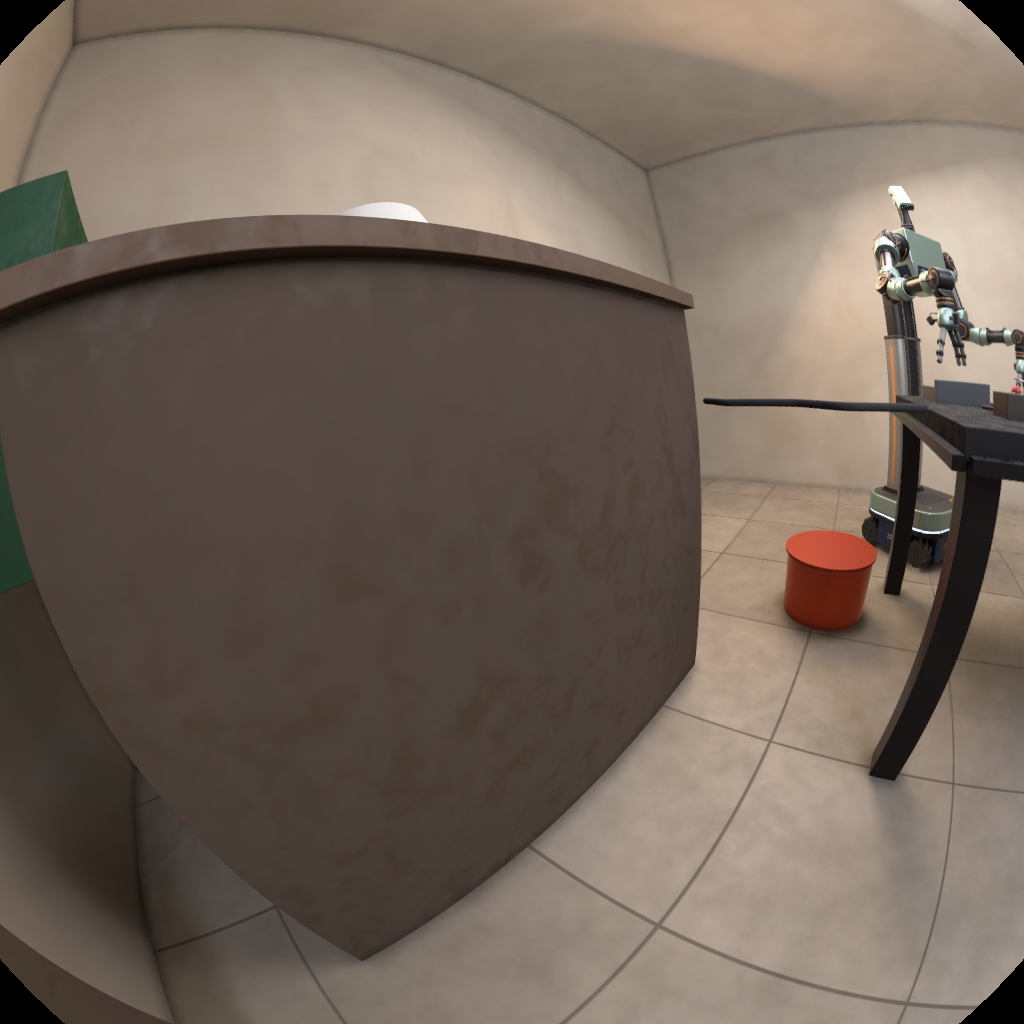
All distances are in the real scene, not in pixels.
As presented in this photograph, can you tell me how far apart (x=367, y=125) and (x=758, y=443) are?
3001 mm

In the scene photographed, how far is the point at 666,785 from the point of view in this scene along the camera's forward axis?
27.08 inches

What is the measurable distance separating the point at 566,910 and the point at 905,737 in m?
0.712

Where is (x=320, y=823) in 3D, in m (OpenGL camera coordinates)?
(-0.216, -0.351, -0.332)

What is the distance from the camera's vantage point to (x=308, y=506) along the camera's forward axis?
1.059 feet

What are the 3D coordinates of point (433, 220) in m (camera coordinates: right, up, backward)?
(-0.305, 1.132, -1.293)

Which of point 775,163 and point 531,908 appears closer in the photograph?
point 531,908

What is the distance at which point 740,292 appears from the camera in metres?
2.300

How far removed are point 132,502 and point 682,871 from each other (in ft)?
2.999

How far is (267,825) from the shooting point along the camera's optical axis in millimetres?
289

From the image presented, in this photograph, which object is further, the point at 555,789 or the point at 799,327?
the point at 799,327

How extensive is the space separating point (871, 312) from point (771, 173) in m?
1.185

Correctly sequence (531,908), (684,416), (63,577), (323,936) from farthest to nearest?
(684,416)
(531,908)
(323,936)
(63,577)

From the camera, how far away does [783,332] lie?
218.5 centimetres

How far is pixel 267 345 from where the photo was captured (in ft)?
0.914

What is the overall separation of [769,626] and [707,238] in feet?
8.930

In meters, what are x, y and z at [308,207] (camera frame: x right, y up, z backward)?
(-0.668, 1.000, -0.967)

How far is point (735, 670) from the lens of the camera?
3.210ft

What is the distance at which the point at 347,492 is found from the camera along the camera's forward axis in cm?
34.7

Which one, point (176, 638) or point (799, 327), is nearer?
point (176, 638)

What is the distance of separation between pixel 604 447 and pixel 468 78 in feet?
7.277

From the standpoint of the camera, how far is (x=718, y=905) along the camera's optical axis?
0.393 m

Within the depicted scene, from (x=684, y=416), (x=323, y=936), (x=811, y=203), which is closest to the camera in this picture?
(x=323, y=936)
